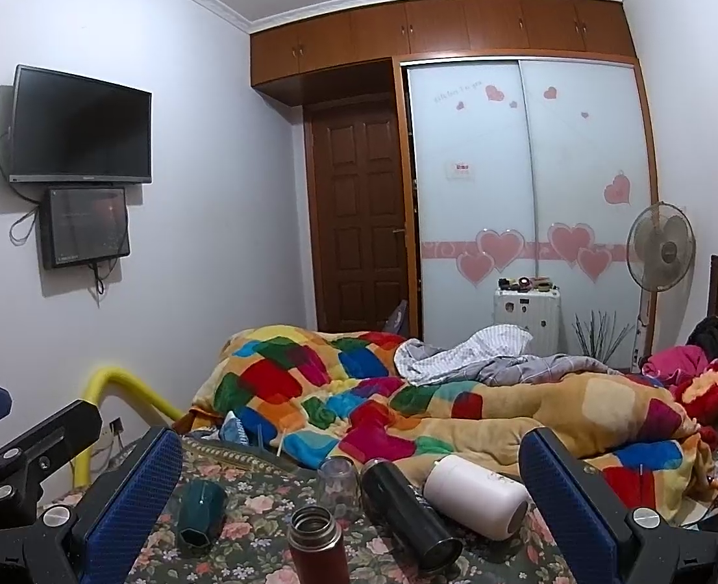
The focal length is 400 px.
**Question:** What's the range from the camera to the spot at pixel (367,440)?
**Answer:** 0.85 m.

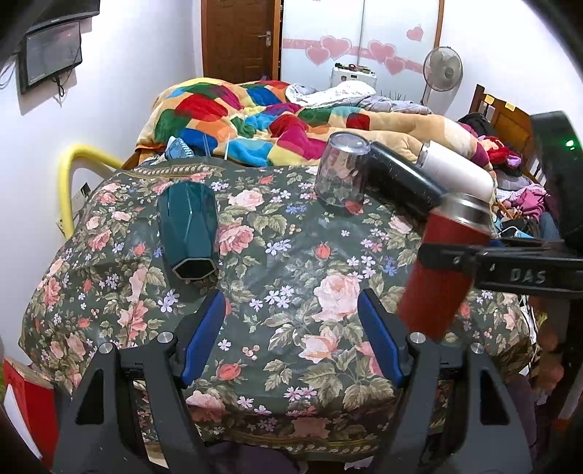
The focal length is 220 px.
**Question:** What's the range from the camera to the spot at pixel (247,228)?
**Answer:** 0.27 m.

